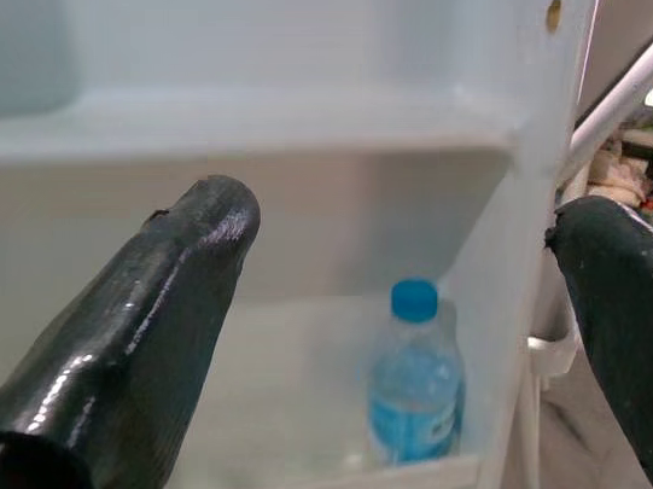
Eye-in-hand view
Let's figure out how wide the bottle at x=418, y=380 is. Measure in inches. approximately 2.5 inches
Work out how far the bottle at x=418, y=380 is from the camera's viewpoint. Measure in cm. approximately 32.1 centimetres
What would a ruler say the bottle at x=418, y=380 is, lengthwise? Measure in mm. approximately 122 millimetres
